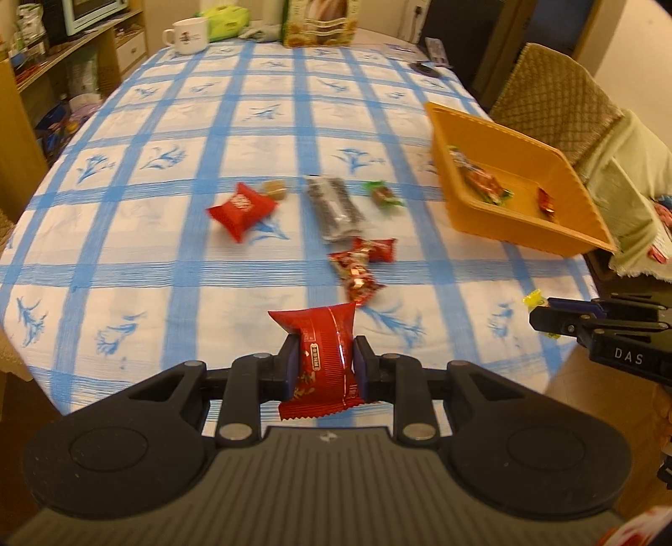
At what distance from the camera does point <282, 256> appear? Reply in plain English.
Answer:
Its depth is about 0.283 m.
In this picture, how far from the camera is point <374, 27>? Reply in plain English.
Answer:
Looks like 1.120 m.
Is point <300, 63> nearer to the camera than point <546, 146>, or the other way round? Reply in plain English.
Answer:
That would be point <546, 146>.
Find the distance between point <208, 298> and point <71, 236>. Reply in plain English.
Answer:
It's about 0.194 m.
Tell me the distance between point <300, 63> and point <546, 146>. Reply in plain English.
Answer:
~0.503 m
